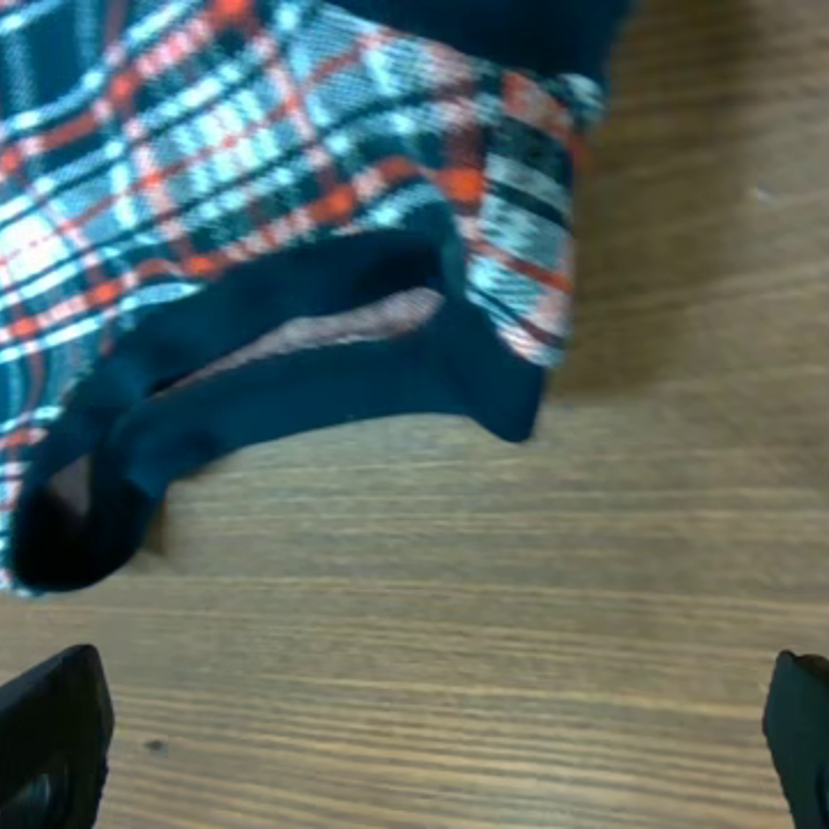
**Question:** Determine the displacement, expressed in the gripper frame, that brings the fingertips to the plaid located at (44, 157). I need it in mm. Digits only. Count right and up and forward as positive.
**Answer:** [-98, 53, 112]

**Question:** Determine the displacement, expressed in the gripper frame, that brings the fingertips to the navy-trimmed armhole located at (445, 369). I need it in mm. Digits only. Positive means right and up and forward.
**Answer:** [-2, 15, 73]

